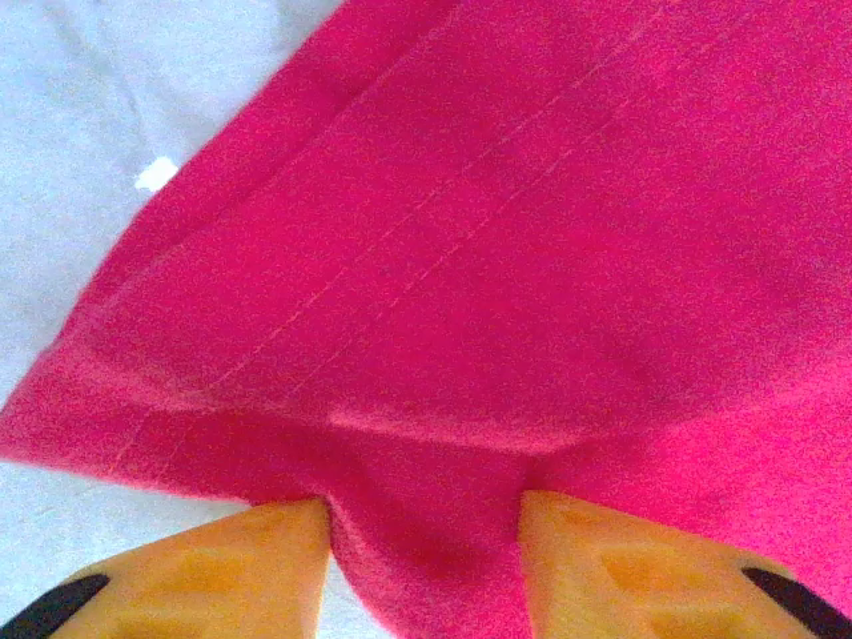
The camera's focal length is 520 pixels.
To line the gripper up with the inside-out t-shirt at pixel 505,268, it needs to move 1.1 cm to the right.
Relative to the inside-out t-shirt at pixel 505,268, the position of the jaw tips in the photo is lower.
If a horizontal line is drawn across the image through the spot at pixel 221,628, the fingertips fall above it.
